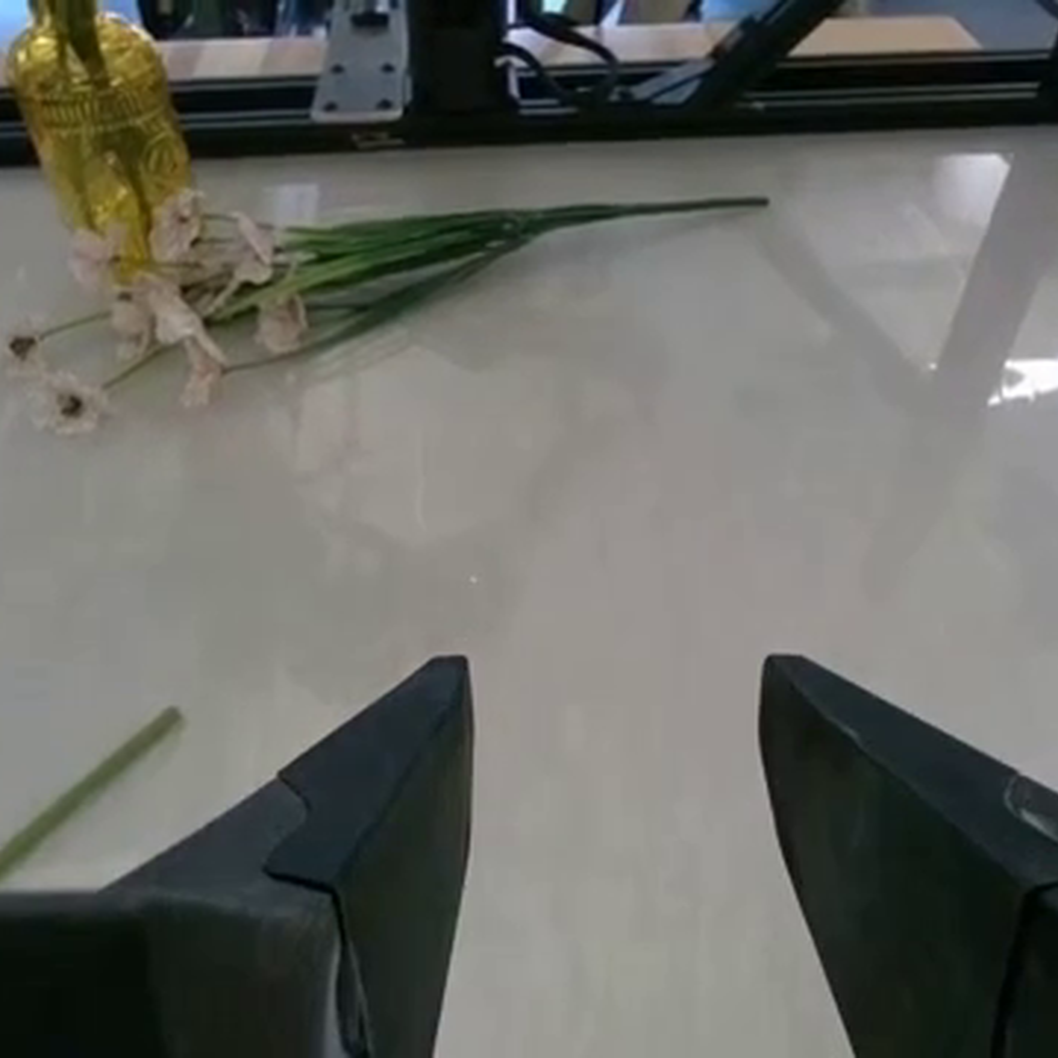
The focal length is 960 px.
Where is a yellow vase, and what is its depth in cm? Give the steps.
Position in the image: (86, 74)
Edge pixels: (35, 150), (169, 98)
Apparent span = √((169 - 35)² + (150 - 98)²) = 144 px
Actual span ≈ 6.0 cm
Depth = focal length × actual span / apparent span = 960 × 6.0 / 144 = 40.0 cm
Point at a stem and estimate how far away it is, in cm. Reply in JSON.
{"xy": [157, 730], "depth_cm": 28.3}
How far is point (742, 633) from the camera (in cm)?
30.8
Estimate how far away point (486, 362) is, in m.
0.406
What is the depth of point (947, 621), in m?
0.311
